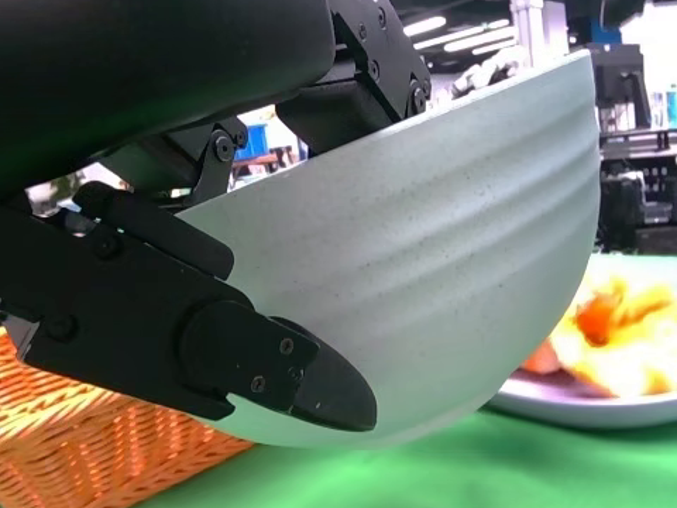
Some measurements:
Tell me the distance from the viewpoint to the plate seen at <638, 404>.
Approximately 294mm

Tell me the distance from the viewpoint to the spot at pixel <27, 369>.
Approximately 407mm

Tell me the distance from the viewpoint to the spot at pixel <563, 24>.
Approximately 5298mm

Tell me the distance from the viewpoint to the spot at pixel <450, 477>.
Approximately 293mm

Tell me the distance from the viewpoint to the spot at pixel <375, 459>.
Approximately 319mm

